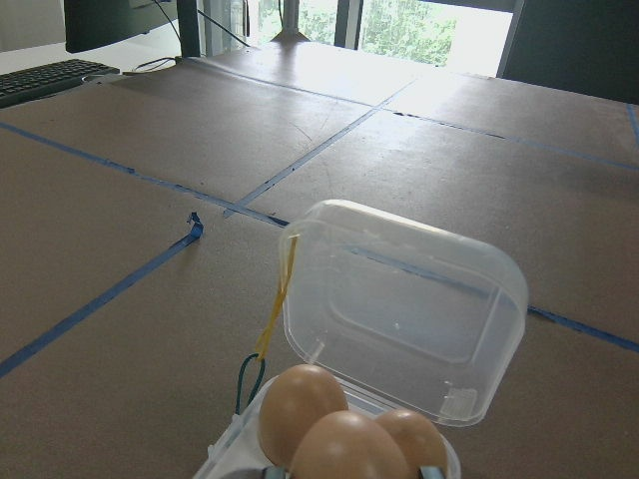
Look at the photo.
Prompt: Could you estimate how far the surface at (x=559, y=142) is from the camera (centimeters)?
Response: ~71.0 cm

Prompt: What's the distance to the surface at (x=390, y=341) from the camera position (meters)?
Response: ~0.252 m

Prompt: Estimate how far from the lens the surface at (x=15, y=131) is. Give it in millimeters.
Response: ~569 mm

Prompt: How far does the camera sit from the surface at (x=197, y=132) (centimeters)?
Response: ~61.6 cm

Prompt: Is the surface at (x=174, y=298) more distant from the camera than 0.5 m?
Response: no

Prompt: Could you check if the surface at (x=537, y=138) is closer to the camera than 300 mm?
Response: no

